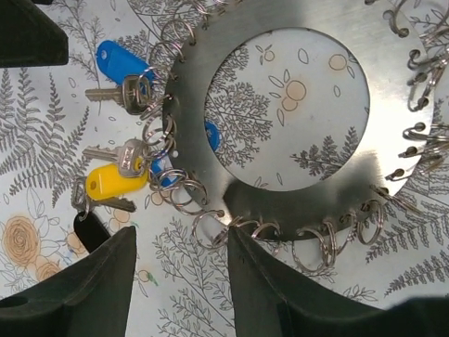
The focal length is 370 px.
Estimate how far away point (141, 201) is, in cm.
23.7
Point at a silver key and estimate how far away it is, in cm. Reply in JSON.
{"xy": [122, 95], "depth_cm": 23.4}
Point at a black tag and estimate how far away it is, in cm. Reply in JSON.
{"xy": [92, 232], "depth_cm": 25.0}
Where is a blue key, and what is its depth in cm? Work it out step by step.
Position in the image: (116, 62)
Opposite edges: (109, 77), (127, 50)
Size in pixels = sqrt((127 - 109)^2 + (77 - 50)^2) = 32 px
Physical size: about 2.1 cm
Depth = focal length * physical size / size in pixels = 370 * 2.1 / 32 = 24.3 cm
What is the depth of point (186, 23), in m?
0.216
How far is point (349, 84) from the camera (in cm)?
18.3
